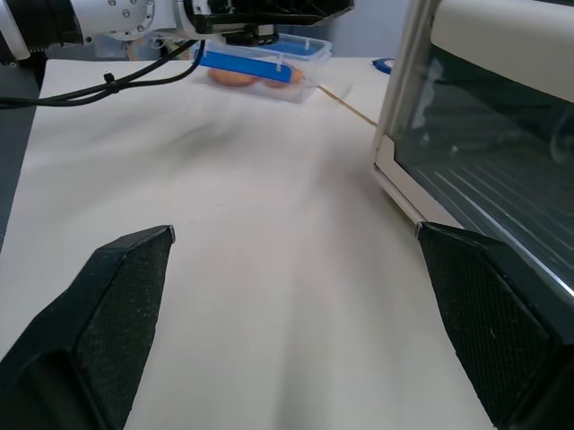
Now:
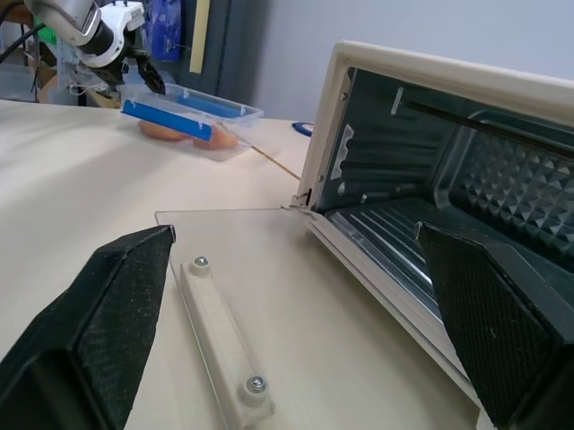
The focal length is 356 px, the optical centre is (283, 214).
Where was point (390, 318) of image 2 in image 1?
hidden
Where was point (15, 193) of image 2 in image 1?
[94, 154]
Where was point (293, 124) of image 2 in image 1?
[374, 62]
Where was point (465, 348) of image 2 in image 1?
on the gripper
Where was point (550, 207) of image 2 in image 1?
out of view
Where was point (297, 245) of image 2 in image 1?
[369, 206]
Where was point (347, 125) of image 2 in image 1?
[433, 63]
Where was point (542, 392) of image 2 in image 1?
on the gripper
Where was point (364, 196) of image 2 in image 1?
[454, 148]
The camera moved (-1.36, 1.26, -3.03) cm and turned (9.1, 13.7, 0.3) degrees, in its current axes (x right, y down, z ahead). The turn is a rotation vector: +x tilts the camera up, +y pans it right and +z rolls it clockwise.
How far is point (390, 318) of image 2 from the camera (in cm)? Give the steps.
Match in image 1: hidden, so can't triangulate
Depth by eye ≈ 27.7 cm
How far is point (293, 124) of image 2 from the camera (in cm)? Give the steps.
Match in image 1: (374, 62)
Lens distortion: small
With the camera's turn undone = (374, 62) rotated by (-9.1, -13.7, -0.3) degrees = (284, 129)
Shift in x = 284 − 293 = -9 px, too small to triangulate
Depth by eye ≈ 82.3 cm
